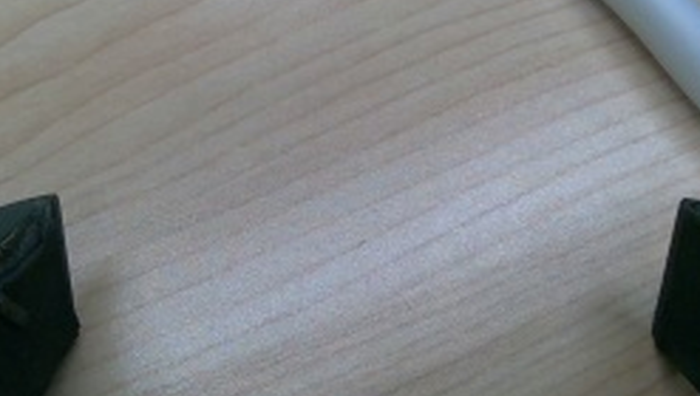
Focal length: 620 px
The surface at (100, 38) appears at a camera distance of 11.8 centimeters.
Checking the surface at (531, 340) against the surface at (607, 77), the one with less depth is the surface at (531, 340).
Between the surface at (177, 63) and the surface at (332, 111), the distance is 3.2 centimeters.
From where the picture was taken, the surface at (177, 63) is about 11.6 centimeters away.
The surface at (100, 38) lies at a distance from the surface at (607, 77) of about 9.8 centimeters.
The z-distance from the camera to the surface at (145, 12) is 12.1 centimeters.
